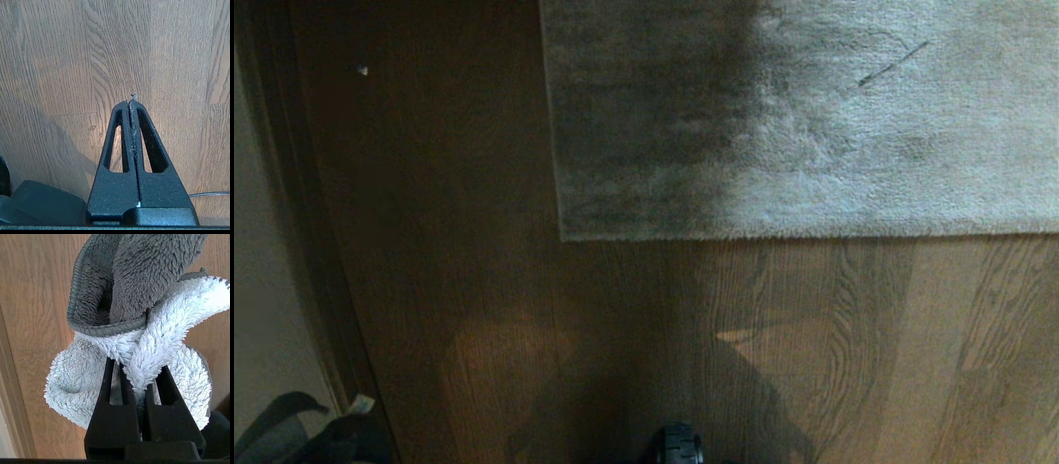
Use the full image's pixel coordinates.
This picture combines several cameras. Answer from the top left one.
Prompt: What's the camera's distance to the spot at pixel (217,160)? Tell me briefly.
Response: Its depth is about 0.529 m.

Prompt: What's the camera's distance to the spot at pixel (117,35)? Tell me briefly.
Response: Its depth is about 0.414 m.

Prompt: What's the camera's distance to the spot at pixel (36,49)? Tell me briefly.
Response: Its depth is about 0.425 m.

